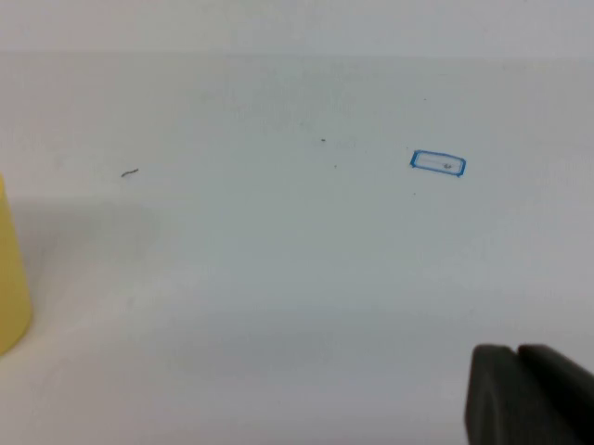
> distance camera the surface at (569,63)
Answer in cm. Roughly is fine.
53cm
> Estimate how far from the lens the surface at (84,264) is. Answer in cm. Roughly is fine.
33cm
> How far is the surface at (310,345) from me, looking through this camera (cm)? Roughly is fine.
29cm
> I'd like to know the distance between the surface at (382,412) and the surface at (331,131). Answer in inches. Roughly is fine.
9in
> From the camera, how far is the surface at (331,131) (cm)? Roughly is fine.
44cm
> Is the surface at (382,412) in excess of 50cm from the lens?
no
